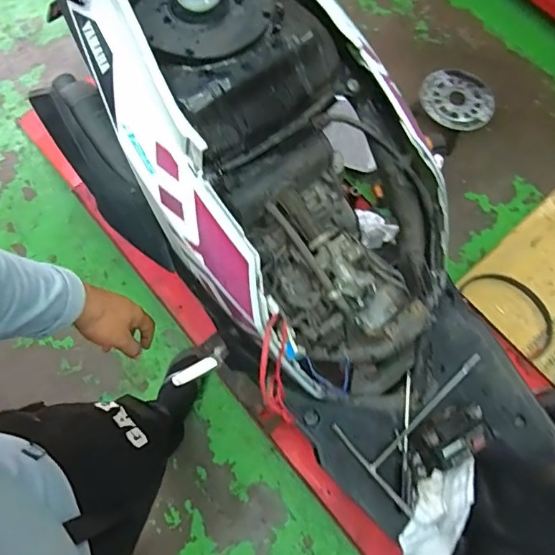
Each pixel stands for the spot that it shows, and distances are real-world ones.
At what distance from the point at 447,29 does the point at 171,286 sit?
136.5 cm

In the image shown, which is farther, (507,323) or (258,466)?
(507,323)

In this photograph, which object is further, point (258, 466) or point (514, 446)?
point (258, 466)

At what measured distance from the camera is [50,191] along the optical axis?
152.5cm

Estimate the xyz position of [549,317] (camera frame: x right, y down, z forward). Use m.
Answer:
(0.765, 0.111, 1.416)

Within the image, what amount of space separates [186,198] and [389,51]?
1.569 metres

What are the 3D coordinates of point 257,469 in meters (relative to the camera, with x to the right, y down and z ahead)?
(-0.051, 0.481, 1.264)

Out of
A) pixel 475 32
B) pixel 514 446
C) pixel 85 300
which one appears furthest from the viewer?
pixel 475 32

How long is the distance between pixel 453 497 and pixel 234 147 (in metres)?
0.671

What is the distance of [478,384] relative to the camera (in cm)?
98.3

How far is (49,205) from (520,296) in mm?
1400

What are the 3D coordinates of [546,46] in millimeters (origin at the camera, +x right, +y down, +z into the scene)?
(995, -855, 1848)

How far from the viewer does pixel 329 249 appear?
0.813 metres

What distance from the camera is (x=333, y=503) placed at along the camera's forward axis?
1.125 m

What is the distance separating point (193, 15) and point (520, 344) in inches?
47.21

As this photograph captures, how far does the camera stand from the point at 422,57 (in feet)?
6.017

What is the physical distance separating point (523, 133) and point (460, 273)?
63.4cm

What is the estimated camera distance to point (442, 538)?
2.812 ft

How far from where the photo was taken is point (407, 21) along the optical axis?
1861 mm

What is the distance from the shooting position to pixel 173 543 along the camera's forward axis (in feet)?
3.985

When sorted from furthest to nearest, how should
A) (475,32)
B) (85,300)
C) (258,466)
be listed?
(475,32) → (258,466) → (85,300)

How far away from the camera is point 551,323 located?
141.0 cm

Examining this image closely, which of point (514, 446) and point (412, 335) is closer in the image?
point (412, 335)
